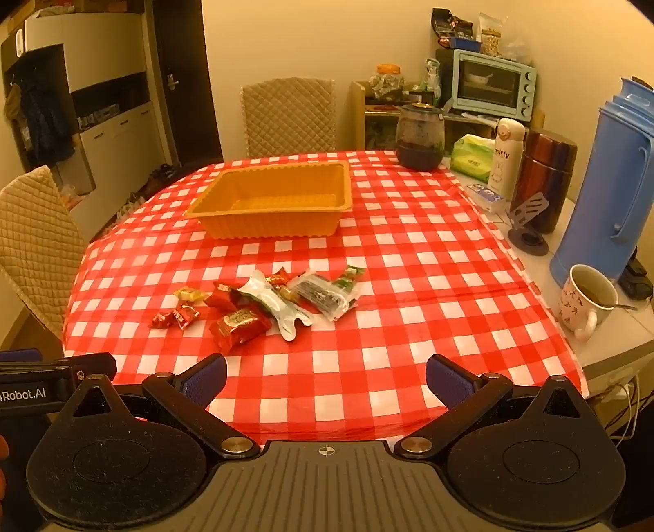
Which has the larger distance to the camera, the point at 176,253 or the white mug near 584,302? point at 176,253
Okay, the point at 319,83 versus the point at 332,413: which one's closer to the camera? point at 332,413
Out of the point at 304,280 and the point at 429,242, which one is the farther away? point at 429,242
Need to know if the point at 335,402 is further from the camera than the point at 127,313. Nope.
I need the actual distance from the point at 332,413 to the white mug near 584,302, not the on-screen one. Measure in cm. Just the number. 33.6
